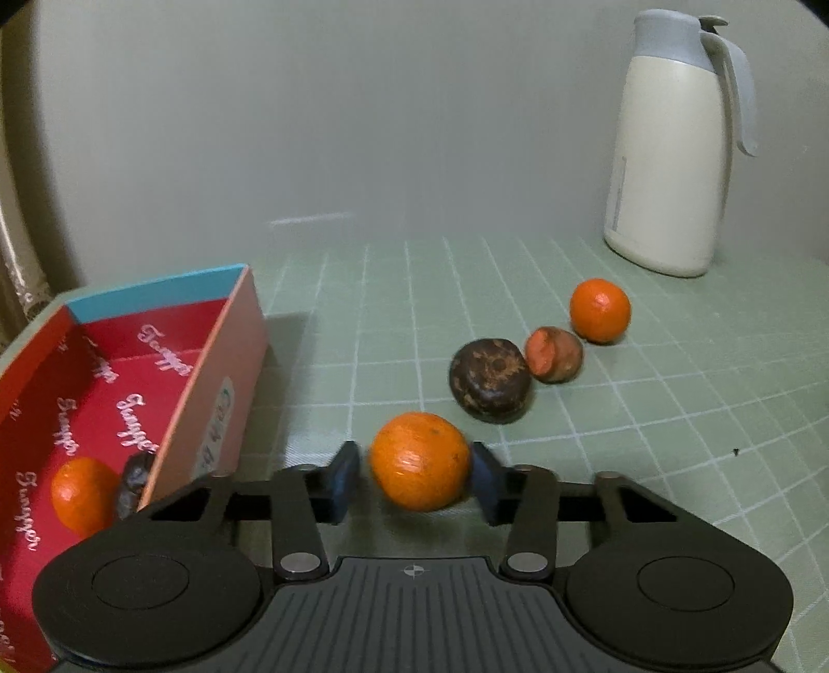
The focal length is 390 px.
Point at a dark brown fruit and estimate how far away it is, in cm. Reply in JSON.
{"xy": [490, 379], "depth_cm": 17.7}
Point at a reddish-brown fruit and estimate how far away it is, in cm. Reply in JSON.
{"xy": [555, 355], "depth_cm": 18.9}
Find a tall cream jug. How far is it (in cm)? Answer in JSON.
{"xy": [671, 140], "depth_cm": 23.7}
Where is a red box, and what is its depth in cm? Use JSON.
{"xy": [202, 394], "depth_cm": 13.5}
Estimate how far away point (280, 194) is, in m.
0.39
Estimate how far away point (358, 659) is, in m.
0.04
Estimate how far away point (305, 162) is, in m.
0.37
